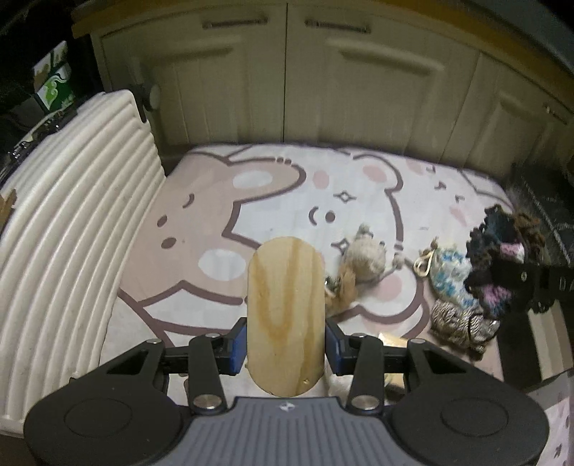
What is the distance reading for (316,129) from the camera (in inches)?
18.06

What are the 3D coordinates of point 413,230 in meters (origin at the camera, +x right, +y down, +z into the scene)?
(0.191, -0.050, 0.367)

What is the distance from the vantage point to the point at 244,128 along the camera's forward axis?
463mm

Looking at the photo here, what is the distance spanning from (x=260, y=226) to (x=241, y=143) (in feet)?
0.755

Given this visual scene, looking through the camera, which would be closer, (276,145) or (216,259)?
(216,259)

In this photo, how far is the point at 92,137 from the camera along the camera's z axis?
231mm

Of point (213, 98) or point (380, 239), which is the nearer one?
point (380, 239)

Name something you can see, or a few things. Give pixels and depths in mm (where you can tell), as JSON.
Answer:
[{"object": "ribbed cream suitcase", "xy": [71, 222], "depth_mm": 226}, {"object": "rounded pale wooden block", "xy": [286, 315], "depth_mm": 125}, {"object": "crocheted snail toy", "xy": [365, 258], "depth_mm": 275}, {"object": "small packet", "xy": [393, 342]}, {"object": "cartoon-bear rug", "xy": [272, 201], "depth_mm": 390}]

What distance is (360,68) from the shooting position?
34.7cm

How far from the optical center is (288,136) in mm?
476

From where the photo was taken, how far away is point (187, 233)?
0.361 metres

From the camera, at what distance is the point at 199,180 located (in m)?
0.421

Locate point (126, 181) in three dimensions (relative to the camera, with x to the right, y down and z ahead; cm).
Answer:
(-22.6, -11.7, 32.3)

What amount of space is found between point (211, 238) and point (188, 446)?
12.90 inches

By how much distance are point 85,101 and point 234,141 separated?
0.299 meters

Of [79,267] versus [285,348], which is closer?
[285,348]

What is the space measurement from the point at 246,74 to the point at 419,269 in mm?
410

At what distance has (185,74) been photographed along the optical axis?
1.180 feet
